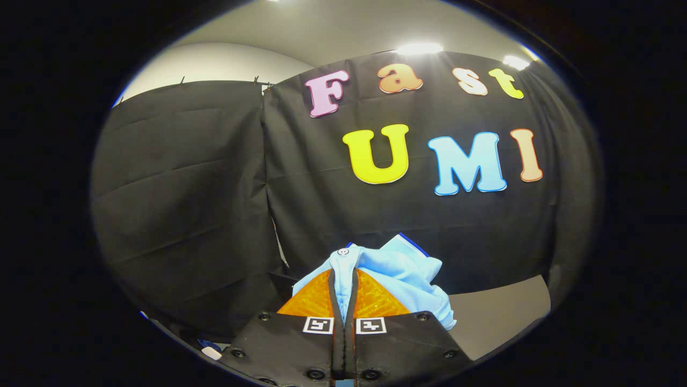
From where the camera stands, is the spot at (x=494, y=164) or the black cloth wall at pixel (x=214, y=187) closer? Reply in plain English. The spot at (x=494, y=164) is nearer.
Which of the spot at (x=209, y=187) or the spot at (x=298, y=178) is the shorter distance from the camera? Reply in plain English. The spot at (x=209, y=187) is in front.
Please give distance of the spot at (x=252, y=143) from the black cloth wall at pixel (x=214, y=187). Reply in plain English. 36.7 cm
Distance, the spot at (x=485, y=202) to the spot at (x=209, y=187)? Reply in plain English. Straight line: 133.9 cm.
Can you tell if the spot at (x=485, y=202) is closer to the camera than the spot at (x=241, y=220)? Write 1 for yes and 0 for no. 1
